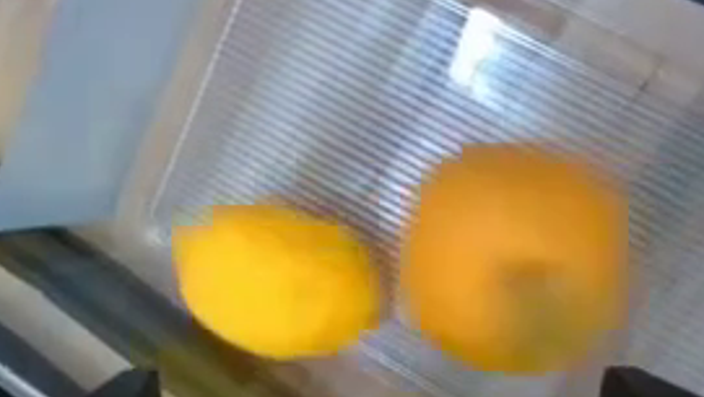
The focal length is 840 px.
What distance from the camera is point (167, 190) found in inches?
11.96

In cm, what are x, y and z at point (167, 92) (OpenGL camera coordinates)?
(-6.5, 3.7, -29.7)

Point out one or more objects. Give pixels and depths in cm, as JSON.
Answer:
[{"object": "lemon", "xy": [276, 278], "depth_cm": 25.2}, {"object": "orange", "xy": [510, 258], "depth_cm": 21.5}]

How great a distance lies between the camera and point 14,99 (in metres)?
0.319

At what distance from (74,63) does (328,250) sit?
9.1 centimetres

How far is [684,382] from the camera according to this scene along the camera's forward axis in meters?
0.263

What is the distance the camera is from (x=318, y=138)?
0.287 meters

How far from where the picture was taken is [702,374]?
261 millimetres

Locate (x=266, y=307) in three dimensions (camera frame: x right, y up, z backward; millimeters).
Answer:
(-26, -33, -253)

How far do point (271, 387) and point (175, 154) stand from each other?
0.297ft

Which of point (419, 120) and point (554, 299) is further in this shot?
point (419, 120)

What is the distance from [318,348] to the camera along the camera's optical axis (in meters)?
0.256

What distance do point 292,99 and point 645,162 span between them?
114 mm

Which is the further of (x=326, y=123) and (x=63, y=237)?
(x=63, y=237)

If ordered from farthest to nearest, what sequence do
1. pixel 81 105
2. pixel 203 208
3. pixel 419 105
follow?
1. pixel 203 208
2. pixel 419 105
3. pixel 81 105

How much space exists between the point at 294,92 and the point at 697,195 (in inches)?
5.16

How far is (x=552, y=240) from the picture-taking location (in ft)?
0.705

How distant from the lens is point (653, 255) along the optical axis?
0.262 m
